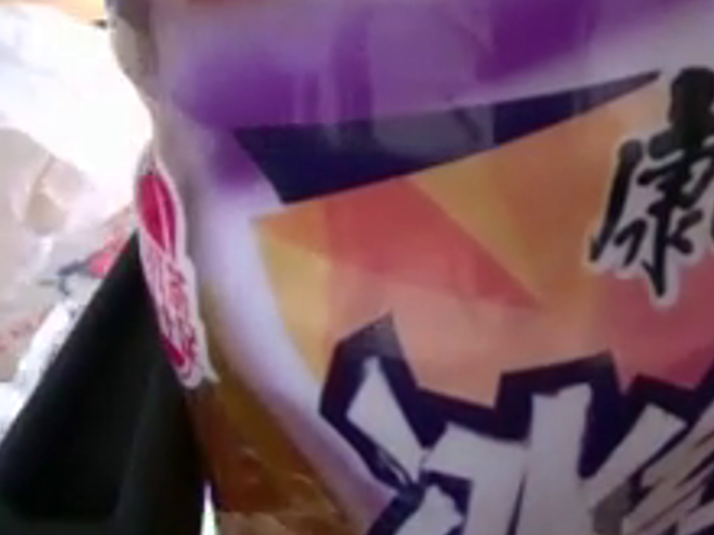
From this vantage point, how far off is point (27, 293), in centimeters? approximately 51.6 cm
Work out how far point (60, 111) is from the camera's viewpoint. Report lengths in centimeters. approximately 54.7 cm
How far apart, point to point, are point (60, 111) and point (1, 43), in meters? approximately 0.044 m
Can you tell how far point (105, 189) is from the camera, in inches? approximately 22.0 in
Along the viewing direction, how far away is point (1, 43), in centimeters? approximately 53.7 cm
